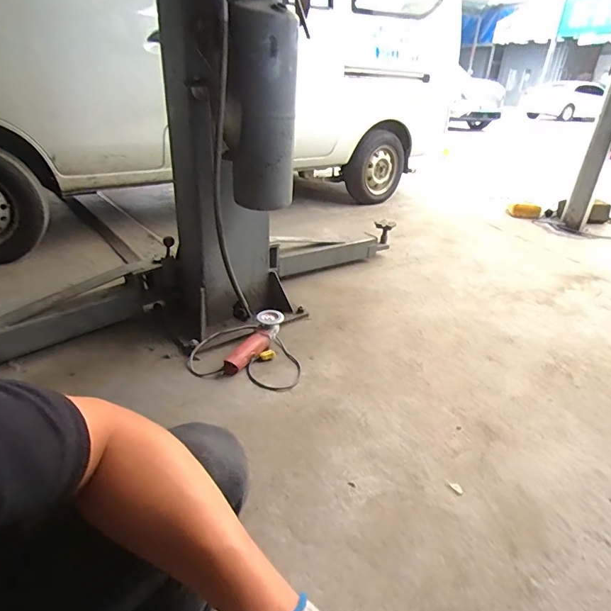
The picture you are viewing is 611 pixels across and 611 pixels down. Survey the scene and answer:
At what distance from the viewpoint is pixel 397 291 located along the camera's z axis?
1834 millimetres

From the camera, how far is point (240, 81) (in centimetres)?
102.4

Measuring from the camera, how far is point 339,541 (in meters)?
0.84

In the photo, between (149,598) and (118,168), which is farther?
(118,168)

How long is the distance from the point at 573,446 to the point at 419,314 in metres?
0.71

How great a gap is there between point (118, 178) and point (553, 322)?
2.02m

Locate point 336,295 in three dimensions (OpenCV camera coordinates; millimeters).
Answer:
(136, -42, 1835)

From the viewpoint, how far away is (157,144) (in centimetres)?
195.4

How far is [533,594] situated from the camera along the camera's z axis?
0.75 m

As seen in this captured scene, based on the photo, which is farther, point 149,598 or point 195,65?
point 195,65

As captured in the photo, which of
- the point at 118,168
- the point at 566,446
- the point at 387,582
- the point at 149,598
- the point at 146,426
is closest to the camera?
the point at 146,426

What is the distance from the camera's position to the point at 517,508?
2.982 feet

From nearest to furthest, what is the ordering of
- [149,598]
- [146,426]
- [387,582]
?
1. [146,426]
2. [149,598]
3. [387,582]

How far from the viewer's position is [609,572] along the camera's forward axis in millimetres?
794

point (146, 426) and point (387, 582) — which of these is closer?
point (146, 426)

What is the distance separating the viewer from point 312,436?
1.07 meters

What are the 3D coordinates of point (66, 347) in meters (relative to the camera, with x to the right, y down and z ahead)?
(-0.750, 0.133, 1.328)

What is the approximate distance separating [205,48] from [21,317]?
3.112 feet

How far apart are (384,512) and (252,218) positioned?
0.92m

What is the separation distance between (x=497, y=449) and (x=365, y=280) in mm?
1002

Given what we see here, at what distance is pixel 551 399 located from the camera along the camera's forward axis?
1248mm

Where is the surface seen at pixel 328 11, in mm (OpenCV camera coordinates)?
(134, -1689, 2414)

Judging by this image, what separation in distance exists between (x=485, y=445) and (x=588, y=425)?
33.8 centimetres
